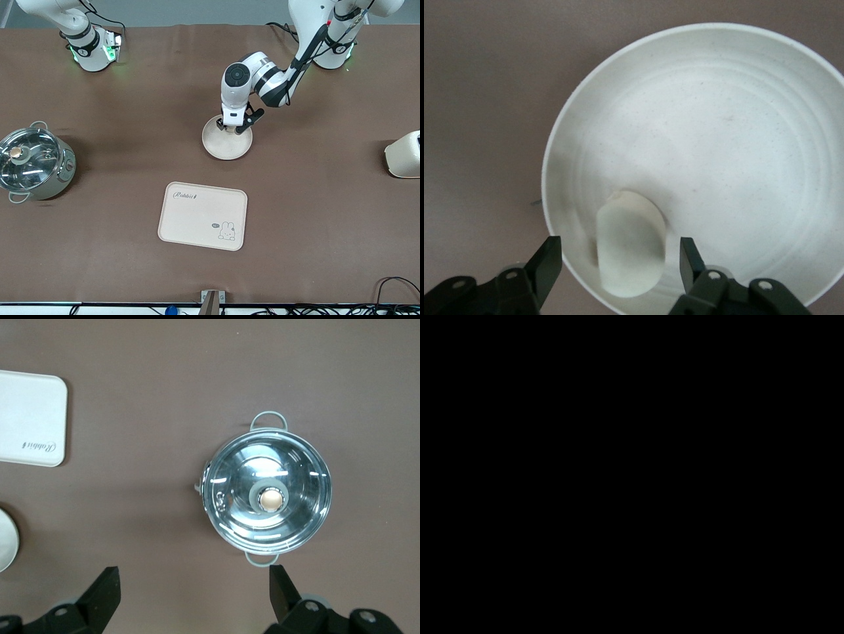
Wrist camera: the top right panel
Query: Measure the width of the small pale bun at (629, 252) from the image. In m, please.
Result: It measures about 0.045 m.
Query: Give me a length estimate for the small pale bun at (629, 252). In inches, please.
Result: It measures roughly 2.7 in.
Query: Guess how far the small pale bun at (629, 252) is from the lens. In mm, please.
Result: Looks like 163 mm.
